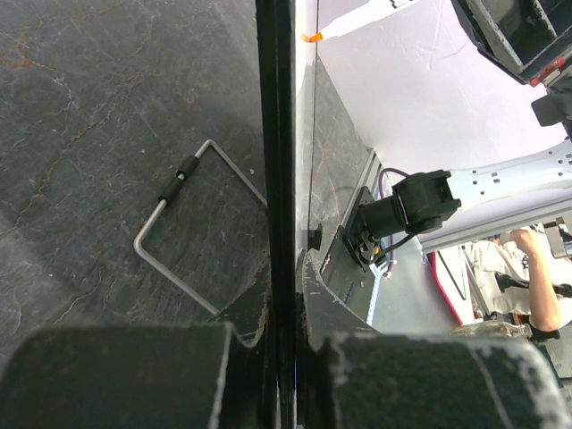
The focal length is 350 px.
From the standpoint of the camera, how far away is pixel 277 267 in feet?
0.276

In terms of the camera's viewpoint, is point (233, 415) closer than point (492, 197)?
Yes

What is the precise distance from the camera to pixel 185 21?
376 millimetres

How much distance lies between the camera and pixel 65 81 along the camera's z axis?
9.25 inches

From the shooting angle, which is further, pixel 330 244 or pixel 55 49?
pixel 330 244

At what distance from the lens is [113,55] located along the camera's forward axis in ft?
0.911

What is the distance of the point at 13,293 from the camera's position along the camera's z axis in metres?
0.174

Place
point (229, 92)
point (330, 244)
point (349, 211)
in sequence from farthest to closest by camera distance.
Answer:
point (349, 211)
point (330, 244)
point (229, 92)

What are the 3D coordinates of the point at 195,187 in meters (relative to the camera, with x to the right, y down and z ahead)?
(-0.084, -0.025, 0.305)

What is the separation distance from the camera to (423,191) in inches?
20.51

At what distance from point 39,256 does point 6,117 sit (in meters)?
0.083

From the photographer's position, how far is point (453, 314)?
0.954m

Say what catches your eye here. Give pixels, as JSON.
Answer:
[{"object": "wire stand", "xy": [185, 288]}]

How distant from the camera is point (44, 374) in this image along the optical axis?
0.101ft

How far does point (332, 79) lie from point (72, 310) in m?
0.721

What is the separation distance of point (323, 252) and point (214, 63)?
0.259m

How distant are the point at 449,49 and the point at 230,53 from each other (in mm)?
486

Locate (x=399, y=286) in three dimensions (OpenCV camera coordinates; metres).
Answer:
(0.204, 0.135, 0.664)
